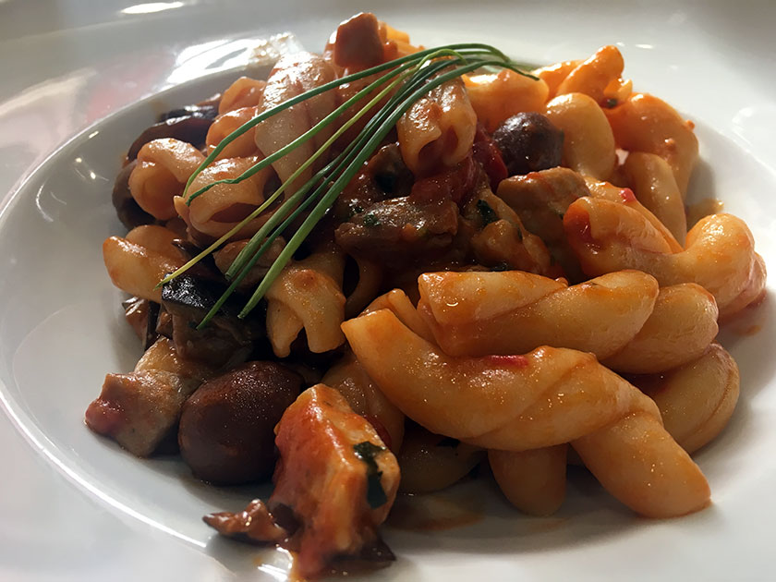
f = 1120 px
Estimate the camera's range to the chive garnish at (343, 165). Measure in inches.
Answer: Around 7.7 in.
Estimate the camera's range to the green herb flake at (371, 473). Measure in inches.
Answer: Around 6.2 in.
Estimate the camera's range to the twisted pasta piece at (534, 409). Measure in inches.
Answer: Around 6.6 in.
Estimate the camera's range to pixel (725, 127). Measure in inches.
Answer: Around 9.6 in.
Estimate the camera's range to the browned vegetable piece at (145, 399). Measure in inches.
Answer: Around 7.3 in.
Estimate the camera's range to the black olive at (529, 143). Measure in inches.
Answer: Around 8.2 in.
